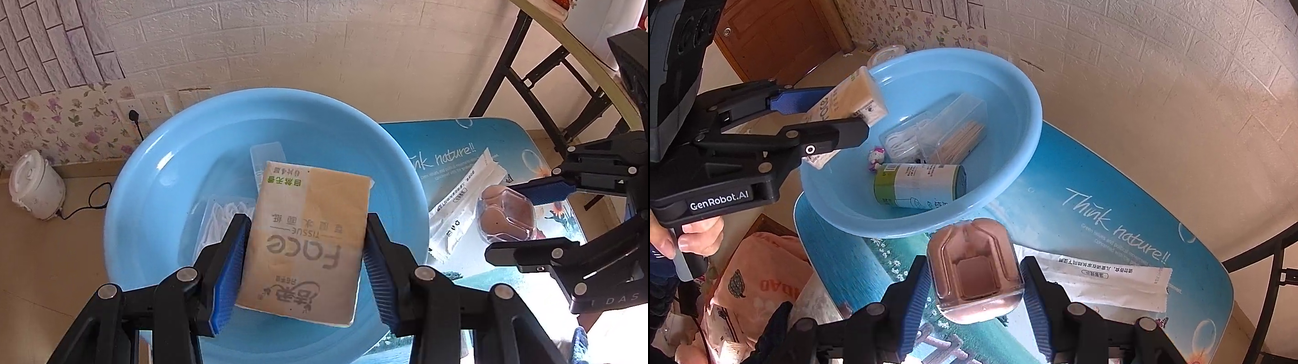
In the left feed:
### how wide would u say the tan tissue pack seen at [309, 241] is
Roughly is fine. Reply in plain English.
Just about 44 mm.

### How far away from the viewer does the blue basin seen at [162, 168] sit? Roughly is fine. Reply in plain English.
It's 237 mm away.

